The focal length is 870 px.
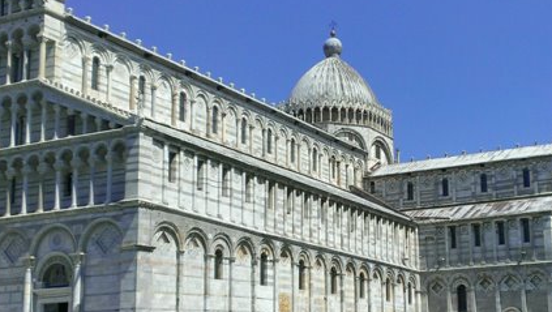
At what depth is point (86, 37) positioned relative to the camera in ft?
169

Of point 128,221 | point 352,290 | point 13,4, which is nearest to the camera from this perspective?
point 128,221

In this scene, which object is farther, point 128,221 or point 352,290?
point 352,290

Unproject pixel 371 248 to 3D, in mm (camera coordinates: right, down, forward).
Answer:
(7104, 6915, 64711)

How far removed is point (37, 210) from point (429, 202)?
39541 millimetres

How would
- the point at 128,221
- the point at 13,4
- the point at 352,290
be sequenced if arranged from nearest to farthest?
the point at 128,221 → the point at 13,4 → the point at 352,290

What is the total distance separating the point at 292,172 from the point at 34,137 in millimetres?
21046

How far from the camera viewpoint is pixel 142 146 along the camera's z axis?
4361cm

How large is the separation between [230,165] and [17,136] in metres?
11.5

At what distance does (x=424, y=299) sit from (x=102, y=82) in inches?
1310

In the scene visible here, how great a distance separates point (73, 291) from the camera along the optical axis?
44.1m

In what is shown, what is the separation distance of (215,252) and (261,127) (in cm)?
1872

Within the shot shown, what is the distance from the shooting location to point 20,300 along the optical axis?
150 ft

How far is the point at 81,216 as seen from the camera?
4483 centimetres

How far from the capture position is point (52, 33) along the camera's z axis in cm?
4910

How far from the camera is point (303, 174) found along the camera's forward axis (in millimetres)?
67951

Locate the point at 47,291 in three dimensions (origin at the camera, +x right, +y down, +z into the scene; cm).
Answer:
(-1150, 690, 4524)

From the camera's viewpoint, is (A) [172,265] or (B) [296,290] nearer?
(A) [172,265]

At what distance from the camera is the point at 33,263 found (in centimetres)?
4568

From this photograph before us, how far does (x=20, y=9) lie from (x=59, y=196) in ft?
36.7

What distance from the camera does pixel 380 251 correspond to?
6607 cm

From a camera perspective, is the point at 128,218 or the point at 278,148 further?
the point at 278,148

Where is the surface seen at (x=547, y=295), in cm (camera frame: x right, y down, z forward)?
(2070, 1065, 6498)
